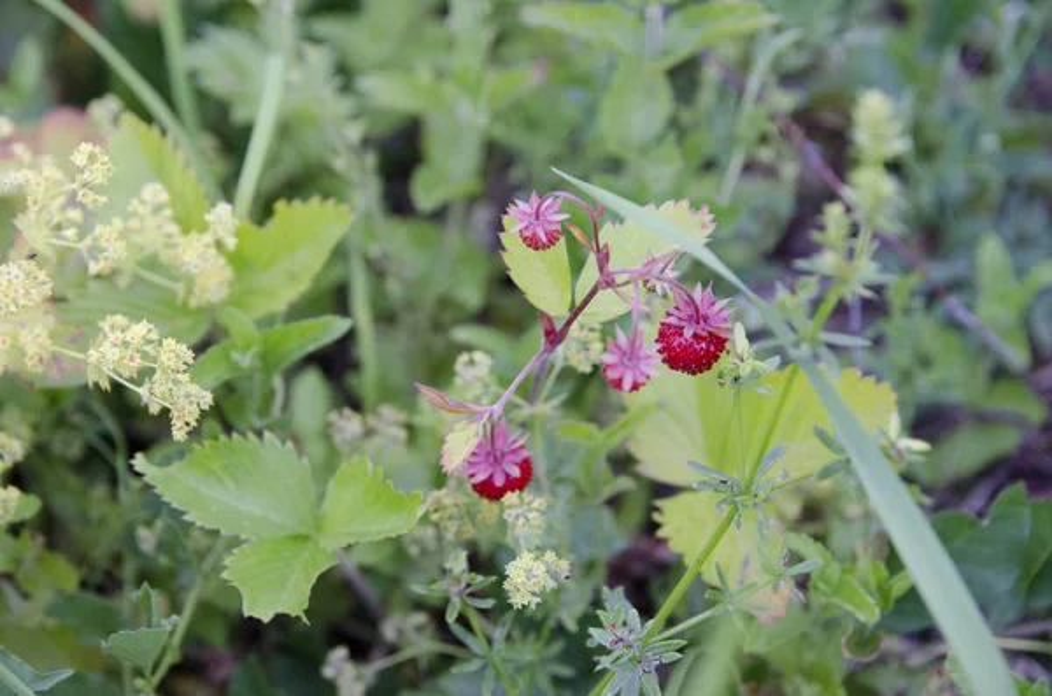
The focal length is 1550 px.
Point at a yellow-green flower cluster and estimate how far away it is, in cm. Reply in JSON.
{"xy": [875, 158], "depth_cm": 33.3}
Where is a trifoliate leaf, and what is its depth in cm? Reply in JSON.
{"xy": [761, 430], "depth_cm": 26.9}
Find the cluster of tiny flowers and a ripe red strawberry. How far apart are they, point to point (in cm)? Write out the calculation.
Cluster of tiny flowers: at (155, 356), depth ≈ 25.1 cm
Ripe red strawberry: at (693, 332), depth ≈ 23.1 cm
Difference in the image plane ≈ 8.5 cm
Depth difference = 25.1 - 23.1 = 2.0 cm
Total distance = √(difference in the image plane² + depth difference²) = √(8.5² + 2.0²) = 8.7 cm
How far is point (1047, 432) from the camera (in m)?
0.355
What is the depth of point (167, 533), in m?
0.285
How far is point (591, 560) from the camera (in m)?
0.284
